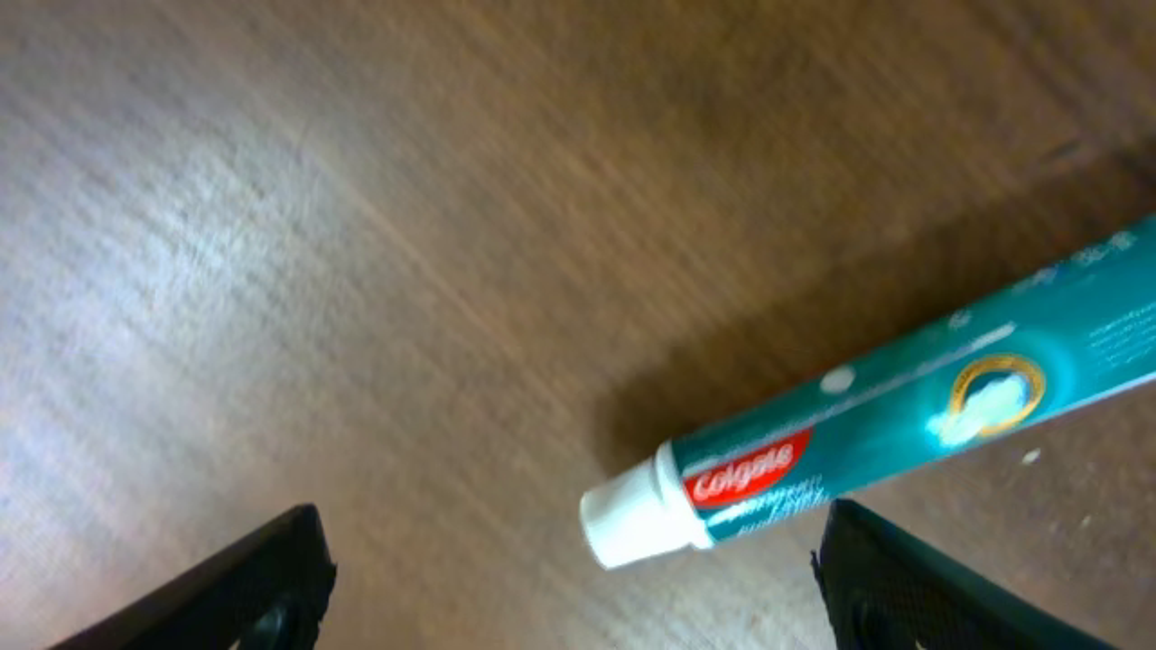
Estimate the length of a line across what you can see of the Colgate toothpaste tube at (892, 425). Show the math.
Real size ≈ 2.1 cm
Endpoints: (861, 357), (913, 469)
Apparent size = √((913 - 861)² + (469 - 357)²) = 123 px
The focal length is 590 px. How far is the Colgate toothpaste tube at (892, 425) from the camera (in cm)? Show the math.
Depth = focal length · real size / apparent size = 590 · 2.1 / 123 = 10.1 cm
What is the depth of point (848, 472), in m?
0.104
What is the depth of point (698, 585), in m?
0.138
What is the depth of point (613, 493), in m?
0.119
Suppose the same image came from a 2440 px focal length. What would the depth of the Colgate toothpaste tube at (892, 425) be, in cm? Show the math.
Depth = focal length · real size / apparent size = 2440 · 2.1 / 123 = 41.7 cm
